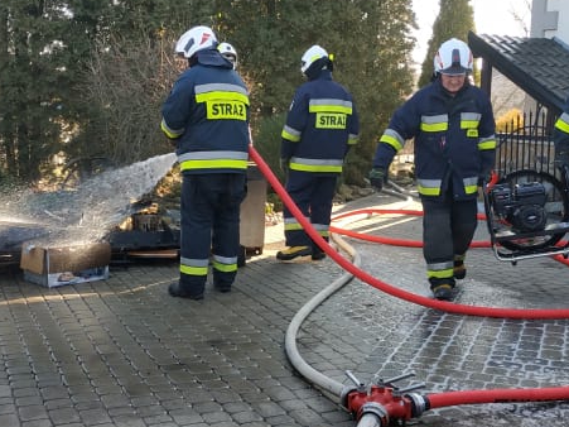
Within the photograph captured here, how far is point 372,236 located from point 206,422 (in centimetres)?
491

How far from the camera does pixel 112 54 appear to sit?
1124cm

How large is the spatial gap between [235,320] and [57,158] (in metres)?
8.78

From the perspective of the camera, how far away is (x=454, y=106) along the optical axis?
5730mm

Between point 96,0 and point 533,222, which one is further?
point 96,0

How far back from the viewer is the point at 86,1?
1327cm

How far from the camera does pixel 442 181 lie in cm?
571

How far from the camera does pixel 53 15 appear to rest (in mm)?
12744

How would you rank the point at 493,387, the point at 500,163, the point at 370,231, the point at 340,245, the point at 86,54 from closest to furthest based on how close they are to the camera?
the point at 493,387 → the point at 340,245 → the point at 370,231 → the point at 500,163 → the point at 86,54

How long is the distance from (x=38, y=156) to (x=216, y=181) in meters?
8.04

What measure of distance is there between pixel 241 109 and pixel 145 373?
2295 millimetres

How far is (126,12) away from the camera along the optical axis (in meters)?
13.4

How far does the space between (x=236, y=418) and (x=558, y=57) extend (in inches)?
356

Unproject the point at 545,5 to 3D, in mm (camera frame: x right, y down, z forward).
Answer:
(4093, -3257, 11623)

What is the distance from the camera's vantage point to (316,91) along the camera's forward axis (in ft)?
22.0

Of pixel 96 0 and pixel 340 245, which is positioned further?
pixel 96 0

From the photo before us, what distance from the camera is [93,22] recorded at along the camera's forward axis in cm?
1336

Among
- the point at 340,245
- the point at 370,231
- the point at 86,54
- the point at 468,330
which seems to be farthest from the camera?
the point at 86,54

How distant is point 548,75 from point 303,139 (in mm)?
5071

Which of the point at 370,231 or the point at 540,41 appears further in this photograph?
the point at 540,41

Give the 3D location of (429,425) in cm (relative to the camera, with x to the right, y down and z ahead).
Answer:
(71, 103, 370)

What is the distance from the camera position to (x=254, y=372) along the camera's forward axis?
4.36m

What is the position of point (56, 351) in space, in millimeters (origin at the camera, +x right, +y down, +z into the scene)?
(-1416, 854, 4628)
